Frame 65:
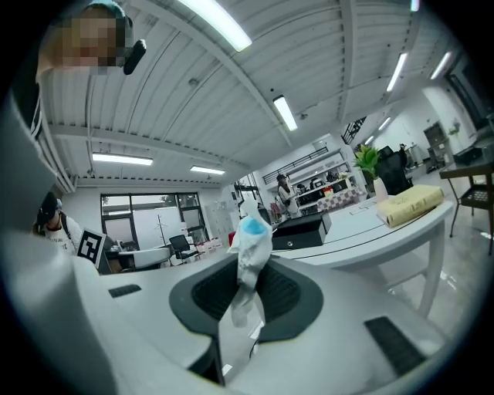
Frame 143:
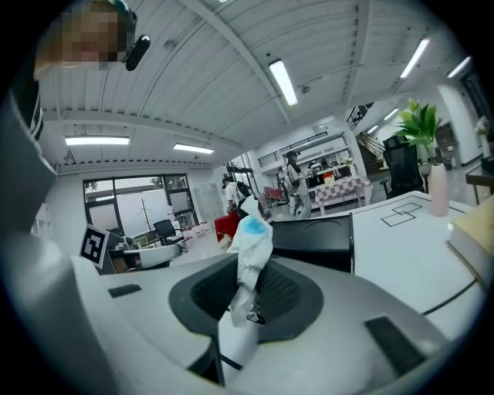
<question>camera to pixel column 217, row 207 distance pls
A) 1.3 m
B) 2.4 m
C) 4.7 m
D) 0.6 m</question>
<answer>C</answer>
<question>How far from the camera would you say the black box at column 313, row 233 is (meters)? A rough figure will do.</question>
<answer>0.2 m.</answer>
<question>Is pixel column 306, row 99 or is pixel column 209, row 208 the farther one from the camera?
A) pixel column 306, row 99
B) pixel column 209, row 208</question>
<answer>B</answer>
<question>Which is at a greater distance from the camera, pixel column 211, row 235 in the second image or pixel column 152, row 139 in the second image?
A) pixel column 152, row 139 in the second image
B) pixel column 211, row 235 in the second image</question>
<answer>B</answer>
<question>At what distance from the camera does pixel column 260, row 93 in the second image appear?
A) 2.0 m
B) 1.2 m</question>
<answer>A</answer>
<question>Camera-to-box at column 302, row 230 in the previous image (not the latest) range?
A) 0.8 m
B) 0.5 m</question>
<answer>B</answer>
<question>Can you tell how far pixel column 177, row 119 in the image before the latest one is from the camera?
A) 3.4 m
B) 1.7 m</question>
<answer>B</answer>
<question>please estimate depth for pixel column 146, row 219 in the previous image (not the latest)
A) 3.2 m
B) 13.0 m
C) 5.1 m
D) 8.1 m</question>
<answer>A</answer>
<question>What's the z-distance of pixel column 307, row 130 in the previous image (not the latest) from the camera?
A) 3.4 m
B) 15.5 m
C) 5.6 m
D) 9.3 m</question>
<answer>A</answer>
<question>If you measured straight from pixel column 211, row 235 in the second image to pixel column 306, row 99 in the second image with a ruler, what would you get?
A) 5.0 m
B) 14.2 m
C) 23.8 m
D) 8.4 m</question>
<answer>A</answer>
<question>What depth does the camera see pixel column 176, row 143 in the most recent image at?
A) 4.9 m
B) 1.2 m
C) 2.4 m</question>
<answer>C</answer>
